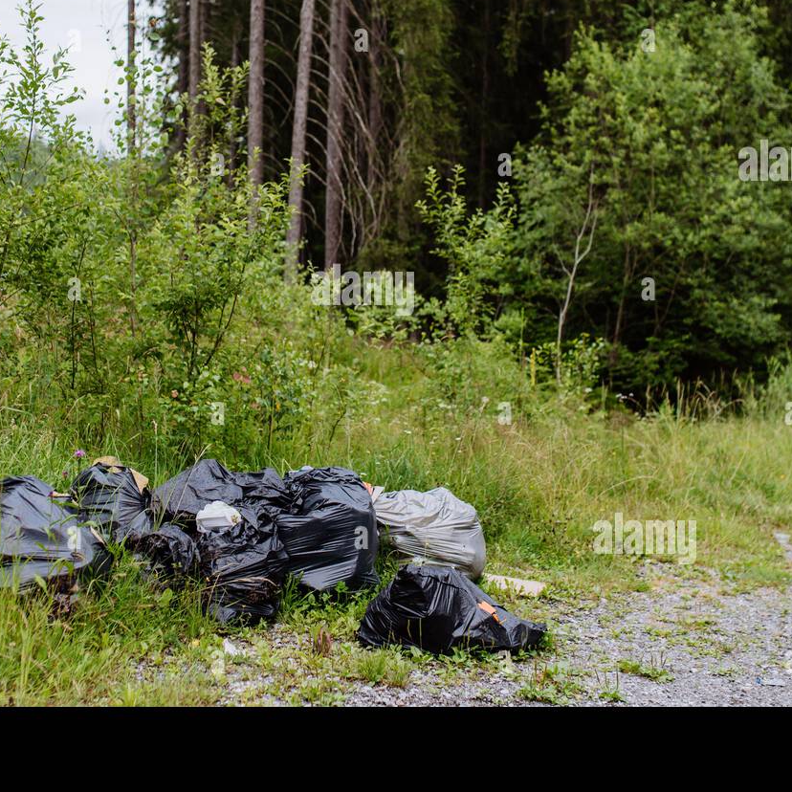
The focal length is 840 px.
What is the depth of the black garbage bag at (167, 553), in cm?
448.8
